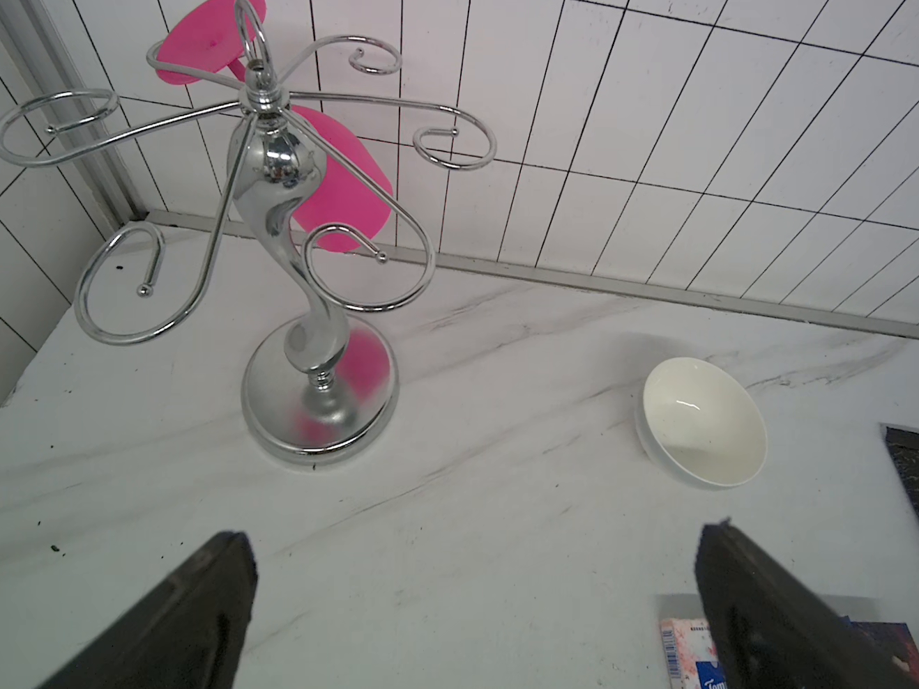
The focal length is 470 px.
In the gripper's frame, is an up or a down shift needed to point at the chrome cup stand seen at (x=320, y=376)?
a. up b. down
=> b
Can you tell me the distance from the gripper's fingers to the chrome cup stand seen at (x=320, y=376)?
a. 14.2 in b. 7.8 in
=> a
